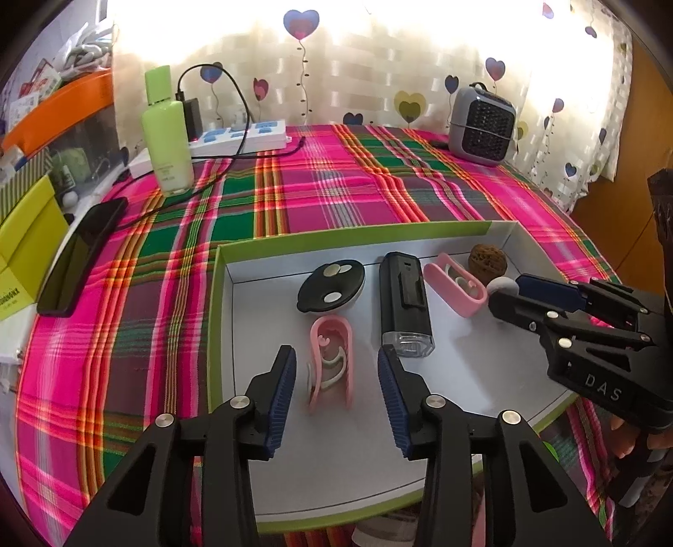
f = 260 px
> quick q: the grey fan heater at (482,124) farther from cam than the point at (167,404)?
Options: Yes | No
Yes
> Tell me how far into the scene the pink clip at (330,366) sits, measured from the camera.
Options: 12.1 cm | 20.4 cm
12.1 cm
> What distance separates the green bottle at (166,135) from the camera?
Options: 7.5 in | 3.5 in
7.5 in
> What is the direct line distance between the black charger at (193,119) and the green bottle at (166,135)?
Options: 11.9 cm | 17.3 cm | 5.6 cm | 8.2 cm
11.9 cm
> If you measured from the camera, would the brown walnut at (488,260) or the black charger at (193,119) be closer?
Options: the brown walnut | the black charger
the brown walnut
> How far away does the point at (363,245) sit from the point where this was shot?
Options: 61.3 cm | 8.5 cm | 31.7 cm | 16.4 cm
16.4 cm
